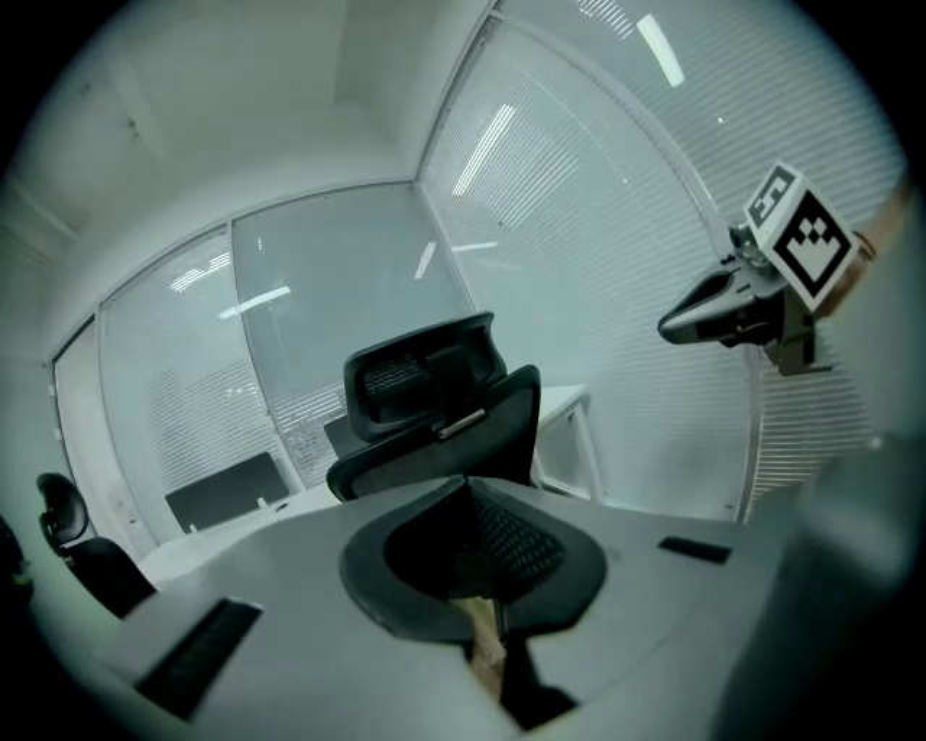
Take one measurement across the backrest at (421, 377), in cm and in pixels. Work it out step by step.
Physical size ≈ 31.7 cm
Edges: (346, 401), (498, 354)
Size in pixels = √((498 − 346)² + (401 − 354)²) = 159 px
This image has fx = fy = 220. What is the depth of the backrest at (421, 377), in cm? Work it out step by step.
Distance from the camera = focal length × physical size ÷ size in pixels = 220 × 31.7 ÷ 159 = 43.9 cm
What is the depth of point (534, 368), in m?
0.519
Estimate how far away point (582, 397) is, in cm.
91.2
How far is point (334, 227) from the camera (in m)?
1.075
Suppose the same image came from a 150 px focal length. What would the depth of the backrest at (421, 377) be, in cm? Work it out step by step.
Distance from the camera = focal length × physical size ÷ size in pixels = 150 × 31.7 ÷ 159 = 29.9 cm
